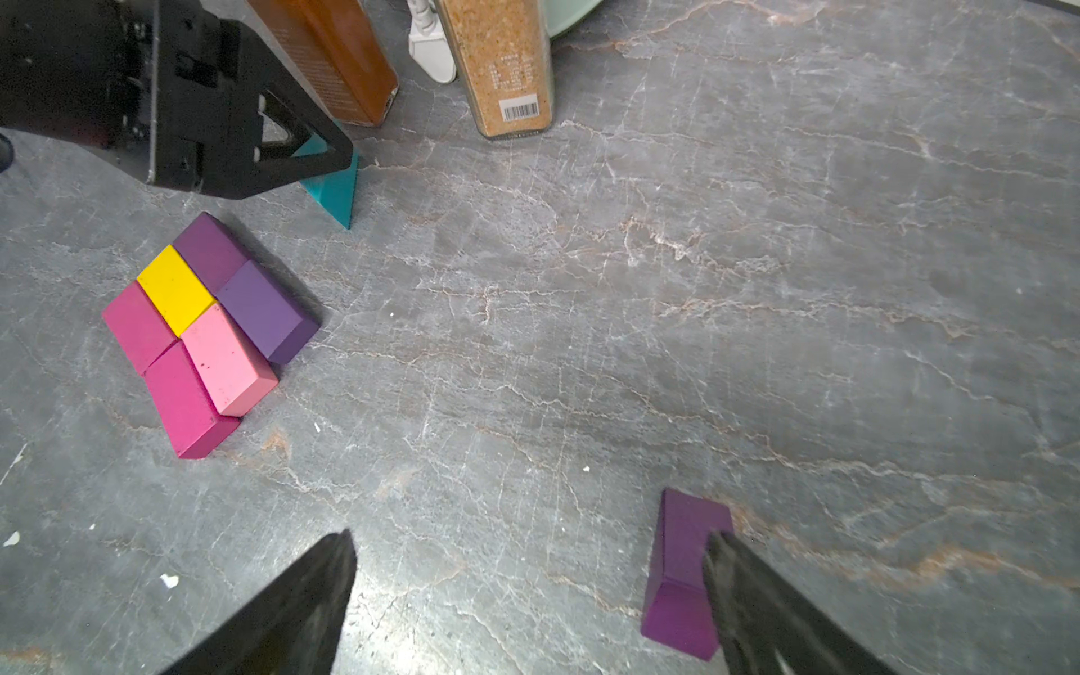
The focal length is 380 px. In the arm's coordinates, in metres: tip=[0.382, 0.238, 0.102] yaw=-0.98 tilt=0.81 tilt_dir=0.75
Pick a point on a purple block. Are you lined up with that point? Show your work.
Purple block: pixel (279, 327)
Spot straight below the gripper: (561, 516)
Gap right in the image: about -0.160 m
Gap up in the image: about 0.090 m
Image right, in the arm's axes = (cos(yaw), sin(yaw)) = (cos(-0.98), sin(-0.98)) = (0.557, -0.830)
Image up, in the arm's axes = (-sin(yaw), cos(yaw)) = (0.830, 0.557)
Move = gap right * image right + gap up * image up = -0.160 * (0.557, -0.830) + 0.090 * (0.830, 0.557) = (-0.014, 0.183) m
Target = tip + move = (0.382, 0.238) + (-0.014, 0.183) = (0.368, 0.421) m
Length of the move = sqrt((-0.014)^2 + 0.183^2) = 0.184 m
Lined up (within 0.02 m)? 0.184 >= 0.02, so no
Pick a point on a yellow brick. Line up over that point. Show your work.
Yellow brick: pixel (181, 298)
Spot straight below the gripper: (561, 516)
Gap right in the image: about -0.235 m
Gap up in the image: about 0.112 m
Image right, in the arm's axes = (cos(yaw), sin(yaw)) = (cos(-0.98), sin(-0.98)) = (0.557, -0.830)
Image up, in the arm's axes = (-sin(yaw), cos(yaw)) = (0.830, 0.557)
Move = gap right * image right + gap up * image up = -0.235 * (0.557, -0.830) + 0.112 * (0.830, 0.557) = (-0.038, 0.257) m
Target = tip + move = (0.382, 0.238) + (-0.038, 0.257) = (0.344, 0.495) m
Length of the move = sqrt((-0.038)^2 + 0.257^2) = 0.260 m
Lined up already (within 0.02 m)? 0.260 >= 0.02, so no
